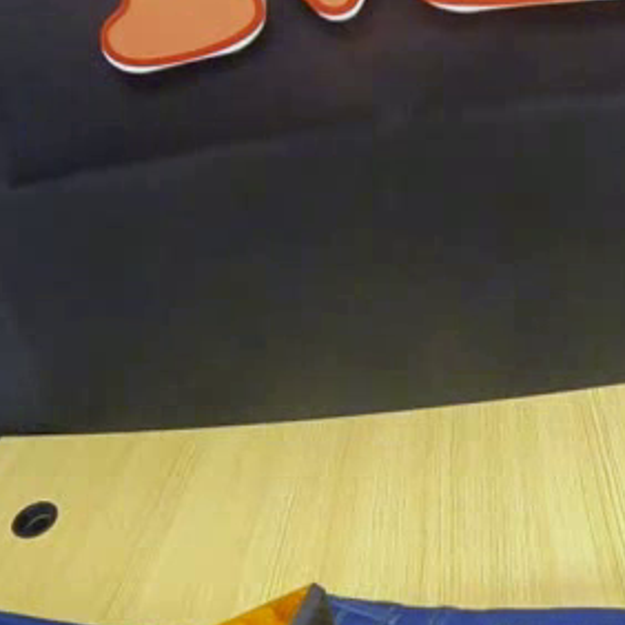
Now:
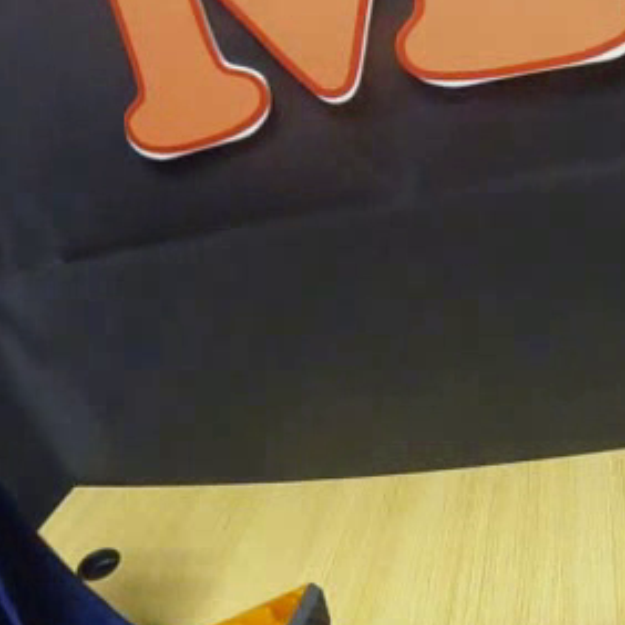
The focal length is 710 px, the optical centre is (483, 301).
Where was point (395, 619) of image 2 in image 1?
[366, 562]
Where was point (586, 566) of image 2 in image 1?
[556, 506]
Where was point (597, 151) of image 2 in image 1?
[591, 88]
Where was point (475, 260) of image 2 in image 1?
[456, 191]
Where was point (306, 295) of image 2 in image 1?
[275, 225]
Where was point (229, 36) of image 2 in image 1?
out of view
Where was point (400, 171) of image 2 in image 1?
[390, 95]
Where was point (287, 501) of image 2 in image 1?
[235, 446]
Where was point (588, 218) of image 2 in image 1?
[574, 153]
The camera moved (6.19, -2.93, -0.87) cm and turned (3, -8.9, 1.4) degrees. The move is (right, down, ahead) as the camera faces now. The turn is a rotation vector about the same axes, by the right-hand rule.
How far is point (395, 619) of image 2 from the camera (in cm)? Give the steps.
Same point in image 1: (366, 562)
Lens distortion: too large to triangulate
Depth: about 49.6 cm
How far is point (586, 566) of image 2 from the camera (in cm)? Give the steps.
Same point in image 1: (556, 506)
Lens distortion: too large to triangulate
Depth: about 50.8 cm
